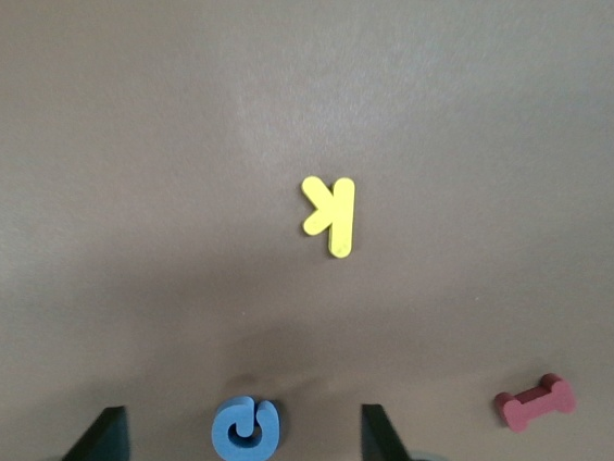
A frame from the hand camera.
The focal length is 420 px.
Relative to where the hand is now, is the dark red letter at (x=536, y=401) left or right? -> Right
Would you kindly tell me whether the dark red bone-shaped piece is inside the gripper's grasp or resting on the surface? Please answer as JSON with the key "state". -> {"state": "resting on the surface"}
What's the approach distance from the fingertips to the dark red letter at (x=536, y=401)? -> 27 mm
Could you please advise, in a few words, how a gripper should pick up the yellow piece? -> Pinch its straight stem gently.
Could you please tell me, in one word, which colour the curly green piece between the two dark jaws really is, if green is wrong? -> Blue
to get to the yellow letter at (x=331, y=213), which way does the gripper go and how far on each axis -> 36 mm right; 78 mm up; 22 mm forward
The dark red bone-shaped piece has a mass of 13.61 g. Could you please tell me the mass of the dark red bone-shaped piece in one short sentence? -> Its mass is 13.61 g.
Do you know how far the fingertips are from the blue letter at (x=245, y=436)? -> 44 mm
